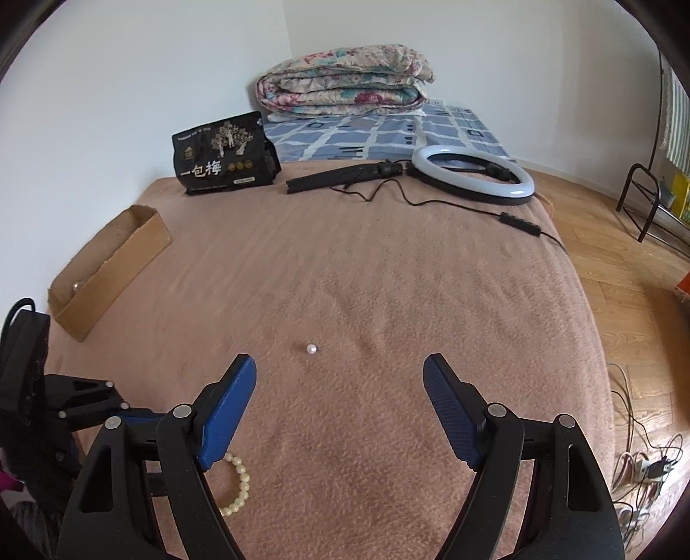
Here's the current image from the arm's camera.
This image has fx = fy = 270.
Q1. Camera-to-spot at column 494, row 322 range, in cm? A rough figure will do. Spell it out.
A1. Twenty-two centimetres.

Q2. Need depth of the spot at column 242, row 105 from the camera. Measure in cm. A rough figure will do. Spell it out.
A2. Ninety centimetres.

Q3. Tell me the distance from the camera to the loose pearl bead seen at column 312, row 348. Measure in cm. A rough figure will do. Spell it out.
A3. Twenty-two centimetres.

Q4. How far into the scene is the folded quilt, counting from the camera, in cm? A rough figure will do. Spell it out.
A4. Eighty-three centimetres.

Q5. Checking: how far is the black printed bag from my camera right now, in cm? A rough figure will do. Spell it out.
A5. Forty-five centimetres.

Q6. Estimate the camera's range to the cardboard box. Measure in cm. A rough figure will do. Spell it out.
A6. Thirty-one centimetres.

